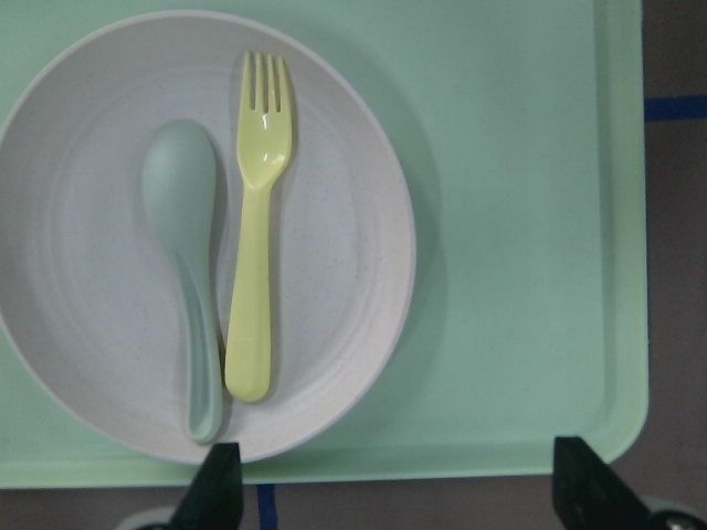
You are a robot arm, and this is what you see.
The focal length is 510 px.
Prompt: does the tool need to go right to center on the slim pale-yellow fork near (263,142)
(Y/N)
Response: N

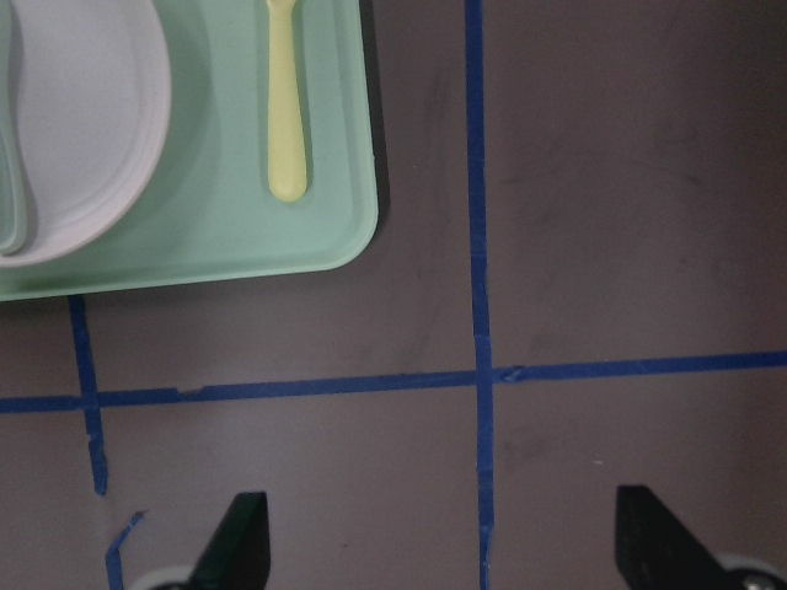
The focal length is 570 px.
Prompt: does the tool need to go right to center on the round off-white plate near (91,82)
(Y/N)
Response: N

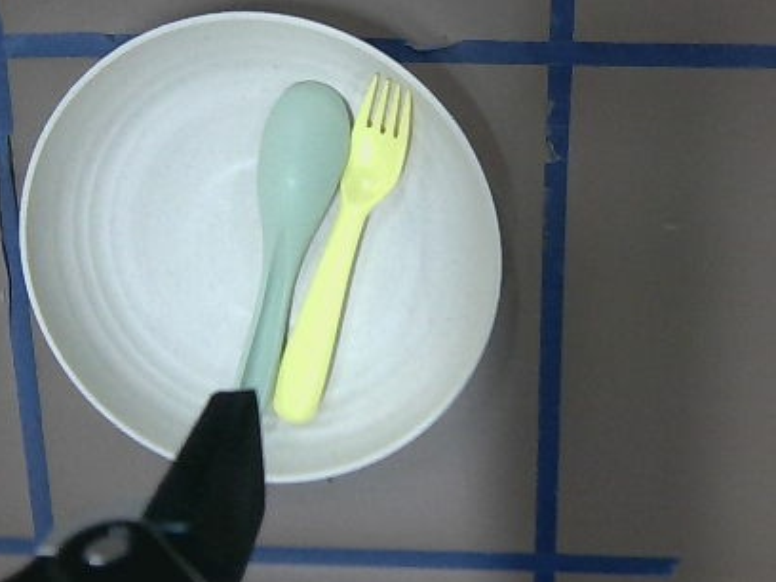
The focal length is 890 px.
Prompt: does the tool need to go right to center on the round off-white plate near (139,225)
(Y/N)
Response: N

